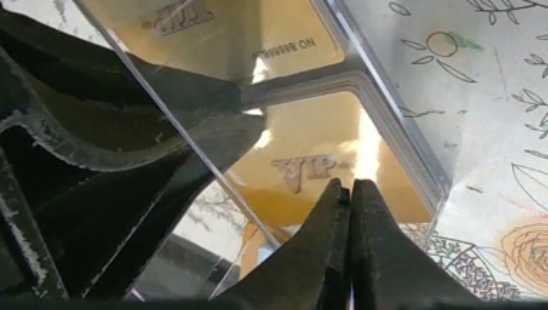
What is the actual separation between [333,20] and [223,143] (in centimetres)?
4.9

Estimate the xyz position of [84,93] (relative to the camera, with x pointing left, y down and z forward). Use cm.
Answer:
(4.3, -1.4, 14.8)

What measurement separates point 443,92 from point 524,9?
0.037 metres

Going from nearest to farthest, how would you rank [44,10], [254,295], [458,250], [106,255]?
1. [254,295]
2. [106,255]
3. [458,250]
4. [44,10]

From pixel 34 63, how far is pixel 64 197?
0.030m

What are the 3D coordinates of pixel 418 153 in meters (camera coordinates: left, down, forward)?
(-0.046, 0.000, 0.191)

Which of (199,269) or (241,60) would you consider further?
(199,269)

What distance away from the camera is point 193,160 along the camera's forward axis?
0.583ft

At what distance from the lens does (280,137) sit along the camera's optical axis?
0.656 ft

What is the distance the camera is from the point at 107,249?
0.162 metres

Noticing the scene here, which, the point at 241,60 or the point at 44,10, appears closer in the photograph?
the point at 241,60

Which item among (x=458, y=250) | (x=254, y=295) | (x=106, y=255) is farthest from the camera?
(x=458, y=250)

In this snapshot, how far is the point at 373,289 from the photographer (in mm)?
82

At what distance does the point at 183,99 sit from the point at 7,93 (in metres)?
0.077

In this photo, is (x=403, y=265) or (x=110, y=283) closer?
(x=403, y=265)

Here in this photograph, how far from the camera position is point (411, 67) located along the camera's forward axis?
169 mm

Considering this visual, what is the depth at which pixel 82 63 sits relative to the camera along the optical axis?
148mm

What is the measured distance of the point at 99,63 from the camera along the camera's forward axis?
155mm

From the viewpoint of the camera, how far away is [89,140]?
120mm

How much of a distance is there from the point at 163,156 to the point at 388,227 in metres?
0.064

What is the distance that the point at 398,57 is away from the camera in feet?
0.553

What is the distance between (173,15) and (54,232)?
0.074m

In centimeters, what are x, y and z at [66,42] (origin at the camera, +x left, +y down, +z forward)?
(4.9, -2.7, 15.2)
